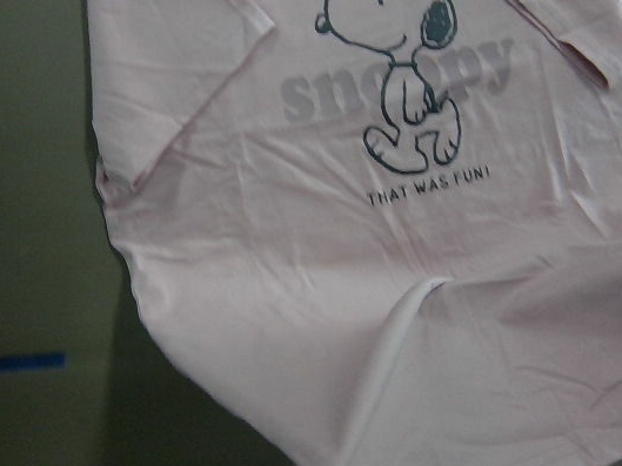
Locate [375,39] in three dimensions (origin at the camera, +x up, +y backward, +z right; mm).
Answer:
(156, -439, 52)

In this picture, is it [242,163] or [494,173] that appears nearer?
[242,163]

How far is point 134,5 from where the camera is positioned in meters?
0.40

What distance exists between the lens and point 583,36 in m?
0.48

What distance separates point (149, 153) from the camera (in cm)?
39.4

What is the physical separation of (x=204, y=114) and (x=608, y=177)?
0.35 metres

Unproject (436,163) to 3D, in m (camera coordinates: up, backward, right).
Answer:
(0.057, -0.451, 0.103)

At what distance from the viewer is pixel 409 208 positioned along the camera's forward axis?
0.44m

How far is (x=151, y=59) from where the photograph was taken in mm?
400

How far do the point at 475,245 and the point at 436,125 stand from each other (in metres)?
0.10

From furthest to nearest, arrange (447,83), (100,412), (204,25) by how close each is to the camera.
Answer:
(447,83), (204,25), (100,412)

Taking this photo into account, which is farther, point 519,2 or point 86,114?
point 519,2

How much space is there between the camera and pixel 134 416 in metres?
0.39

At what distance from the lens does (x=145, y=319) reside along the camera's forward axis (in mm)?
357

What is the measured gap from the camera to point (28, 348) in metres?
0.38

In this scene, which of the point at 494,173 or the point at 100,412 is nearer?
the point at 100,412

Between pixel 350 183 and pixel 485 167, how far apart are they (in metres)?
0.12

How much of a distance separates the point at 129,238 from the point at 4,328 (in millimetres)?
104

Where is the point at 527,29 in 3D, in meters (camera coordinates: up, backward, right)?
(0.174, -0.467, 0.185)

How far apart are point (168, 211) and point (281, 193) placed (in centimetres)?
8.6

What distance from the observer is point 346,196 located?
43.2 centimetres

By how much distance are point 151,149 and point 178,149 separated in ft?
0.06

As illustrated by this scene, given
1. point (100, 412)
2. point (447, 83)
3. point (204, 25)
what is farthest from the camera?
point (447, 83)
